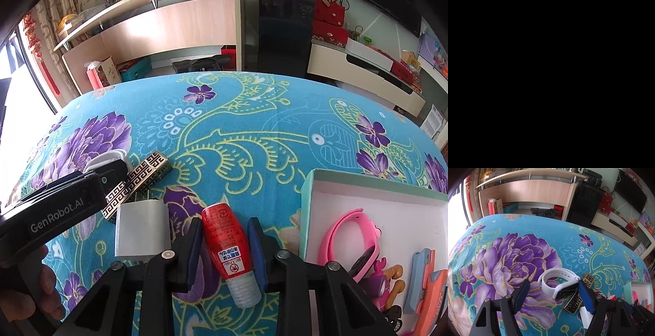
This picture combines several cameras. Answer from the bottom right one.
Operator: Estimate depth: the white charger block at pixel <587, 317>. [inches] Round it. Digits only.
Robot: 3
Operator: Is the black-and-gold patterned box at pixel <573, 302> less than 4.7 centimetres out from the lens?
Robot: No
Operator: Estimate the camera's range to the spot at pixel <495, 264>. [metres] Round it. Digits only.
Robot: 0.13
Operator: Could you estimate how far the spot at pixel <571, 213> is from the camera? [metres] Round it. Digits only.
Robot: 0.96
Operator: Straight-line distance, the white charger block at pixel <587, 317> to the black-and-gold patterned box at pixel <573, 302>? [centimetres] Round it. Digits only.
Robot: 3
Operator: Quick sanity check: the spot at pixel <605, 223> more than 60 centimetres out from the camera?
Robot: Yes
